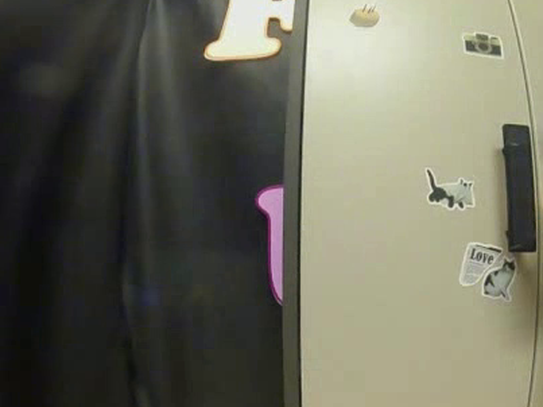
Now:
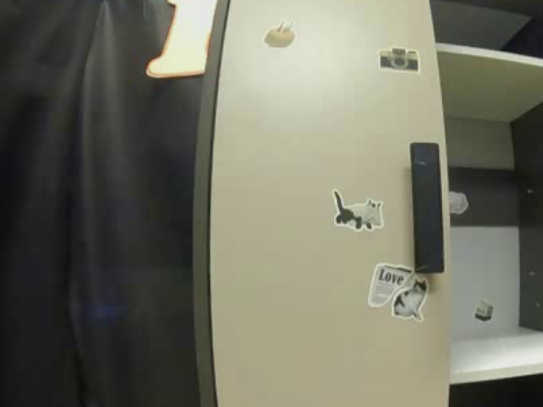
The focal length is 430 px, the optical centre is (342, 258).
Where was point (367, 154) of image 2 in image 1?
[457, 134]
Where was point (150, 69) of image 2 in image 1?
[207, 52]
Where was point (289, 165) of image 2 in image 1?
[381, 142]
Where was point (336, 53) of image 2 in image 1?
[421, 35]
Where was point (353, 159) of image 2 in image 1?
[444, 139]
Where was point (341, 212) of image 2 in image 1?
[434, 190]
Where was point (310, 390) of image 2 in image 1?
[397, 372]
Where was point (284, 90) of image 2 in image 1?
[372, 70]
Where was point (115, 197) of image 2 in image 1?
[172, 180]
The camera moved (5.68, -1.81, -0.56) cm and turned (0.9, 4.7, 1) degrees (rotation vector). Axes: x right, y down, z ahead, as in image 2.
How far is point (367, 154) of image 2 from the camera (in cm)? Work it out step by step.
Match in image 1: (457, 134)
Lens distortion: too large to triangulate
Depth: about 43.3 cm
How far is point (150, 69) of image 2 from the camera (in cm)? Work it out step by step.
Match in image 1: (207, 52)
Lens distortion: too large to triangulate
Depth: about 83.1 cm
